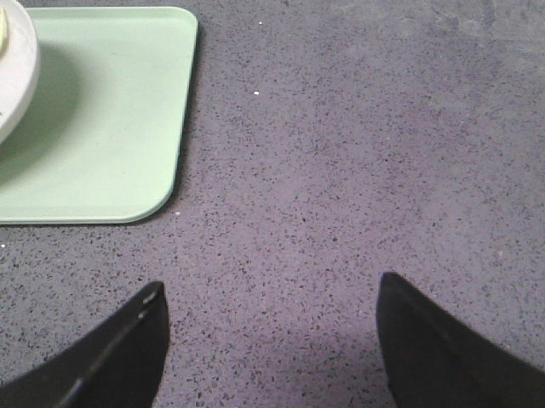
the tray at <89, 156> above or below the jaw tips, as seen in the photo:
above
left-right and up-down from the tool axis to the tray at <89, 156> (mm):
left: 152 and down: 21
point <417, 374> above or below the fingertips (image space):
below
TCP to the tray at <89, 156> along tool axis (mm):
234
